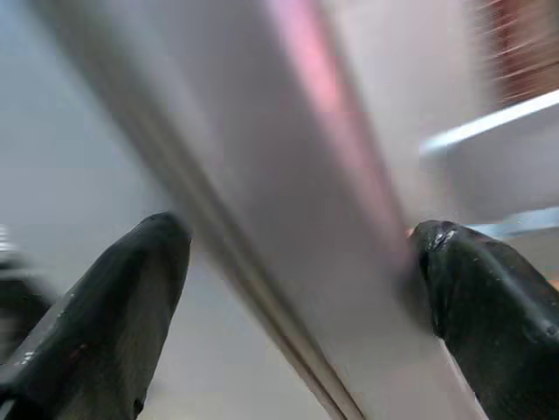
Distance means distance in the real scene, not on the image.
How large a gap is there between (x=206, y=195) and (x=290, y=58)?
36 mm

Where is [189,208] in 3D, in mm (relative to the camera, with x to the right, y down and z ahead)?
(-22, 1, 86)

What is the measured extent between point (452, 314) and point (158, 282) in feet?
0.229

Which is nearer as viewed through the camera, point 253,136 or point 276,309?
point 253,136

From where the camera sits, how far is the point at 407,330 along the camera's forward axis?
83mm

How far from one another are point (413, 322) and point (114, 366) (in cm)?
6.4

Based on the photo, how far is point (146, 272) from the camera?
71 millimetres

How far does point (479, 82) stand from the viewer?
2.710ft

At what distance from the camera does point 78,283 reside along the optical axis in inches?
2.49

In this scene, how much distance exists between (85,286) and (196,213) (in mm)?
30

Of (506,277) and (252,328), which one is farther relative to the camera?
(252,328)

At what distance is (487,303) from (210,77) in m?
0.071

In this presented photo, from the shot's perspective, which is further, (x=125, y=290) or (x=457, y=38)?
(x=457, y=38)

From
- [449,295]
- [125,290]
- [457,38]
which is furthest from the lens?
[457,38]

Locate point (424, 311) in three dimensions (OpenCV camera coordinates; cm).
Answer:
(3.6, 2.6, 8.8)

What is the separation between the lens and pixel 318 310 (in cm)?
9.0

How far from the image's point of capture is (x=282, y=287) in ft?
0.297

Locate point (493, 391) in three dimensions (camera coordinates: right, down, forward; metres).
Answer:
(0.041, 0.035, 0.068)

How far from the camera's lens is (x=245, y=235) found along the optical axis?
0.086 metres

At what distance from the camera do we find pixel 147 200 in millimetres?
88

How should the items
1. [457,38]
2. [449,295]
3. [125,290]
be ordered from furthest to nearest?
1. [457,38]
2. [449,295]
3. [125,290]

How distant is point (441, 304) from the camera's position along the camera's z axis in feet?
0.286

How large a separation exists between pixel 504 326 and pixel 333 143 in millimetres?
49
